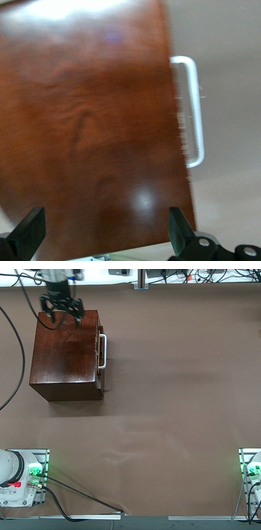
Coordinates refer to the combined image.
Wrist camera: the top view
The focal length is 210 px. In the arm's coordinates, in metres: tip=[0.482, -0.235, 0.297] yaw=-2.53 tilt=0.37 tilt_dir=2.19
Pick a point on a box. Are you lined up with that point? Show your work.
Box: pixel (75, 125)
Going straight down, the gripper lands at: (110, 149)
Error right in the image ~ -0.038 m
Error up in the image ~ 0.033 m
Image right, in the arm's axes = (cos(yaw), sin(yaw)) = (cos(-2.53), sin(-2.53)) = (-0.819, -0.574)
Image up, in the arm's axes = (-sin(yaw), cos(yaw)) = (0.574, -0.819)
Move = error right * image right + error up * image up = -0.038 * (-0.819, -0.574) + 0.033 * (0.574, -0.819) = (0.050, -0.005) m
Goal = tip + move = (0.482, -0.235) + (0.050, -0.005) = (0.532, -0.240) m
Distance to move = sqrt(0.050**2 + (-0.005)**2) = 0.050 m
Lined up (within 0.02 m)? 0.050 >= 0.02, so no
